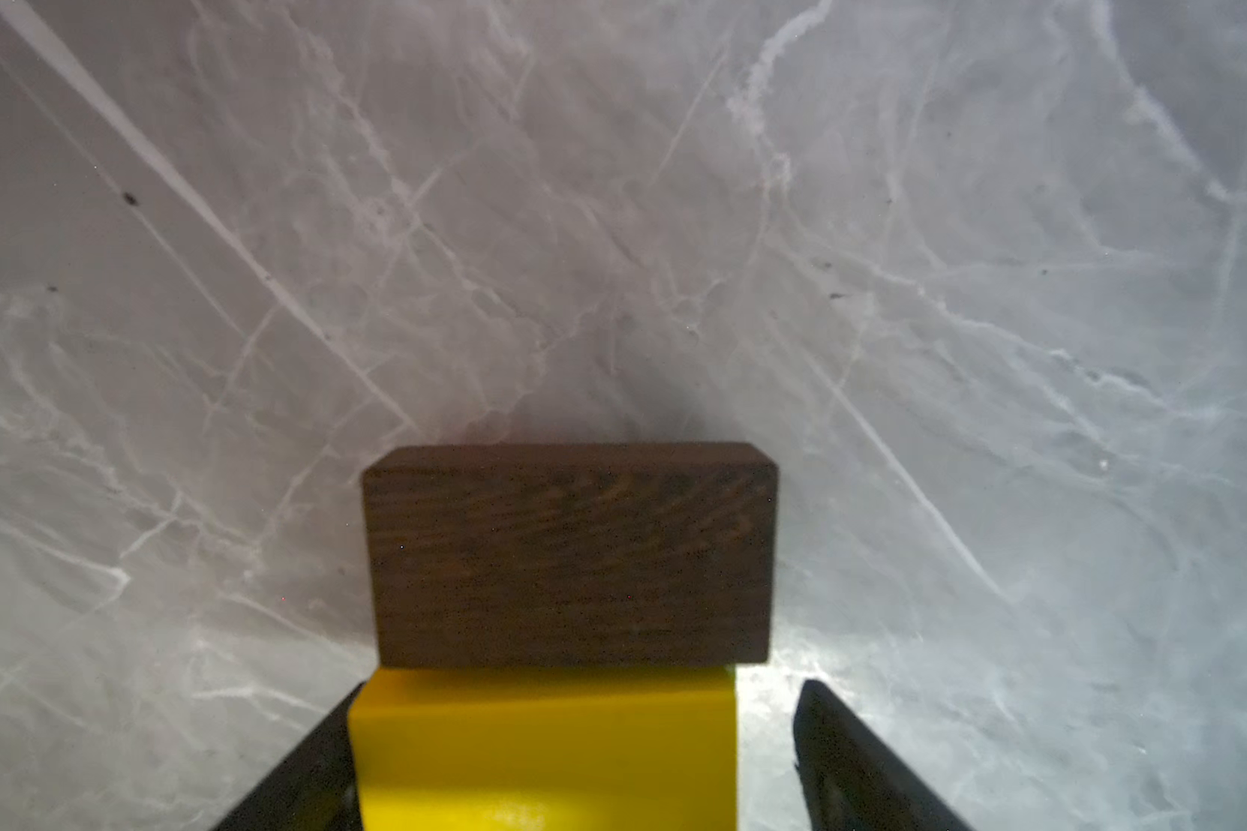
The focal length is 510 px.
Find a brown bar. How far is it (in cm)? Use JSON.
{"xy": [583, 554], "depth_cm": 7.3}
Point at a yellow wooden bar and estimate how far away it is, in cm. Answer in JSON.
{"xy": [518, 770], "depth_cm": 7.9}
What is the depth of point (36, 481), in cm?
10.3
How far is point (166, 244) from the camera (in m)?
0.095
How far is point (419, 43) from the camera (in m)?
0.089
